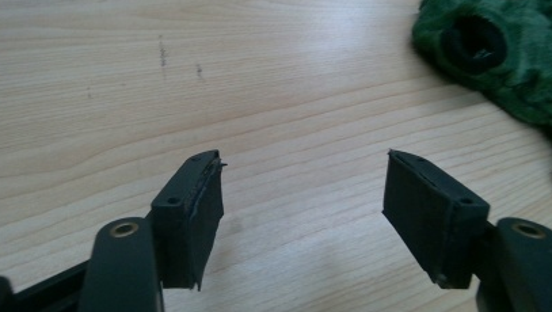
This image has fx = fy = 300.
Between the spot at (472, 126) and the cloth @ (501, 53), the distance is 43 millimeters.
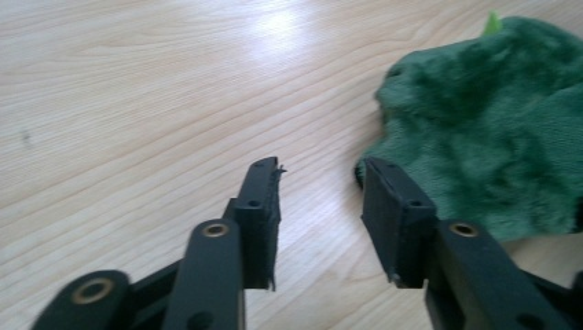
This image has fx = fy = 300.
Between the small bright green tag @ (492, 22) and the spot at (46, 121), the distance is 289 millimeters.
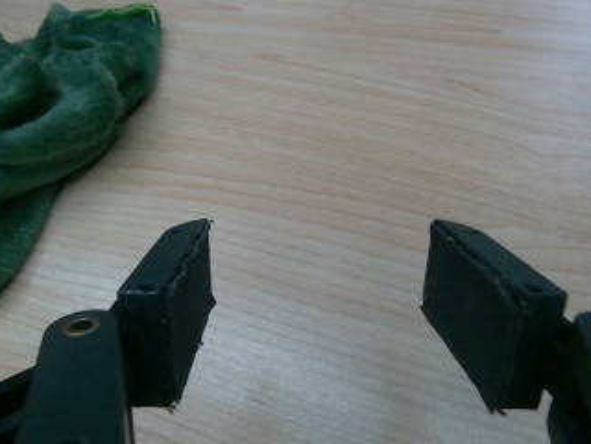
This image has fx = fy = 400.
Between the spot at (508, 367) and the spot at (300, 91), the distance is 188 millimeters.
